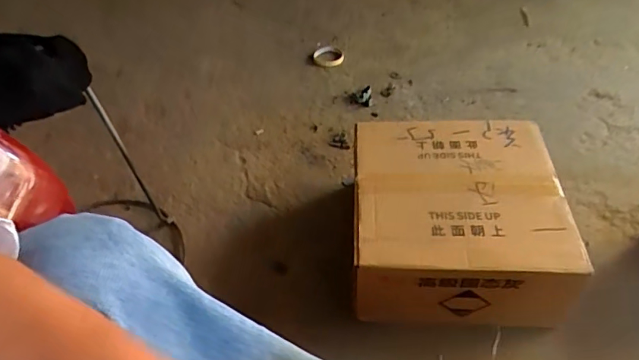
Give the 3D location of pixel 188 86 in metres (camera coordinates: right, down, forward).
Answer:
(-0.357, -0.255, 1.292)

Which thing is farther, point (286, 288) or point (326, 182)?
point (326, 182)

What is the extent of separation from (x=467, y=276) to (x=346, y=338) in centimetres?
22.6

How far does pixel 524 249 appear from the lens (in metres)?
0.664

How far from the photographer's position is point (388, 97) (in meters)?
1.160

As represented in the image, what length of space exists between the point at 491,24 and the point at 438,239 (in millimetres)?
795

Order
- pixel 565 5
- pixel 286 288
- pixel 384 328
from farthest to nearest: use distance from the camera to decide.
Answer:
pixel 565 5, pixel 286 288, pixel 384 328

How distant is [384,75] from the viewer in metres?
1.243

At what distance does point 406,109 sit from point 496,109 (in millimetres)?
204

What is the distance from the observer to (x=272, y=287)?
2.790 ft

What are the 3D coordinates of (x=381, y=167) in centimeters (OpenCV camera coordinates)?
(10.4, -2.1, 79.2)

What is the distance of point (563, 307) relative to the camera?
2.397 ft

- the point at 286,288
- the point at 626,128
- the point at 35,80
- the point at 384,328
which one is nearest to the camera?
the point at 35,80

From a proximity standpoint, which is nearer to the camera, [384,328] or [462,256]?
[462,256]

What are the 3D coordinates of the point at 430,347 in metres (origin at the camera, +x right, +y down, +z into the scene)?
(0.170, 0.258, 0.728)

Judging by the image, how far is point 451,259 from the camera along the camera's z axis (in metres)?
0.661

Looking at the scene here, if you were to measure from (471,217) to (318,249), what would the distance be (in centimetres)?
29.6

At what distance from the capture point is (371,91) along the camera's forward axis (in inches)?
45.22

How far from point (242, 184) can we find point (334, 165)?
7.99 inches

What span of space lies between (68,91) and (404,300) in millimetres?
560

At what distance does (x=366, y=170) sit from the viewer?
78.7 cm

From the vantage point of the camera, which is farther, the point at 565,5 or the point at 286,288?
the point at 565,5

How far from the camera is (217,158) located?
1096mm
